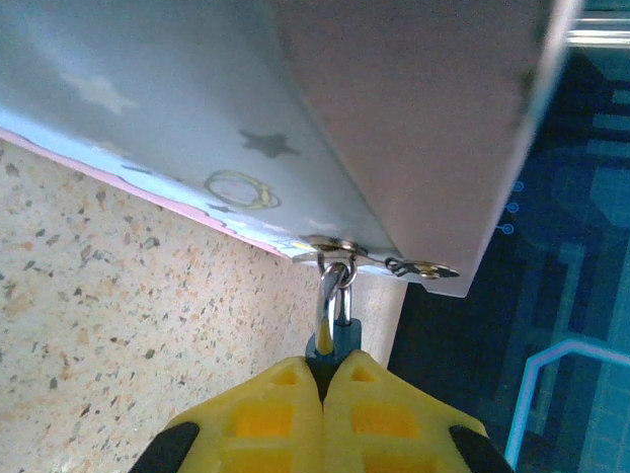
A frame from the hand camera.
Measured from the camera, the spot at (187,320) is 0.138 metres away.
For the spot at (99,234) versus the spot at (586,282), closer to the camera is the spot at (99,234).
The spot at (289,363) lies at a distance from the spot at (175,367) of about 0.069 metres.
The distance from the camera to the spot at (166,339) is 0.130 metres.
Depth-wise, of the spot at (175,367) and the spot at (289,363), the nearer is the spot at (289,363).
